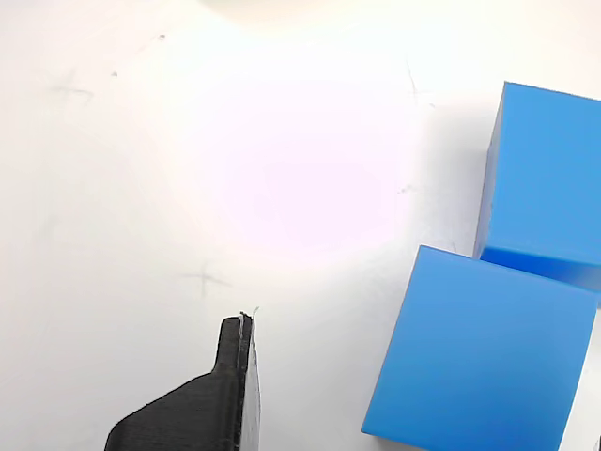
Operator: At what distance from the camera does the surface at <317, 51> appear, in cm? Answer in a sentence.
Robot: The estimated depth of the surface at <317, 51> from the camera is 25.5 cm.
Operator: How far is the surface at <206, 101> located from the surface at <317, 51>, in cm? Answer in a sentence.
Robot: The surface at <206, 101> and the surface at <317, 51> are 4.9 cm apart.
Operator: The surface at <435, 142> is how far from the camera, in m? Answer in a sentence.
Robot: Along the camera's viewing axis, the surface at <435, 142> is 0.237 m out.
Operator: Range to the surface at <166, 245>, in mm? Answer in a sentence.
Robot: The camera is separated from the surface at <166, 245> by 233 mm.
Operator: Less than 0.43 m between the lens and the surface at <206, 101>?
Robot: Yes.
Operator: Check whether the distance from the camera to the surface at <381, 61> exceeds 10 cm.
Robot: Yes.
